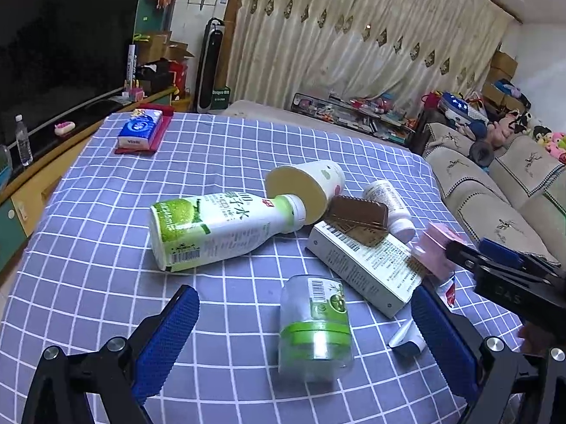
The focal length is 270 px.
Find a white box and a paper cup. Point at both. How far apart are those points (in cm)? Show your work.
White box: pixel (365, 268), depth ≈ 23.4 cm
Paper cup: pixel (304, 187), depth ≈ 27.6 cm
Gap in the image plane ≈ 9.6 cm
Depth gap = 27.6 − 23.4 = 4.2 cm
Distance = √(gap in the image plane² + depth gap²) = √(9.6² + 4.2²) = 10.5 cm
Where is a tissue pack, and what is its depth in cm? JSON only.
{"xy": [141, 131], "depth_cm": 32.3}
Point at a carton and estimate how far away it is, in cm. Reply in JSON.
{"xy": [433, 247], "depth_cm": 23.5}
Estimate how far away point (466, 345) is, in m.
0.064
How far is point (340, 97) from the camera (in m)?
2.626
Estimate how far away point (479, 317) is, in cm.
25.7
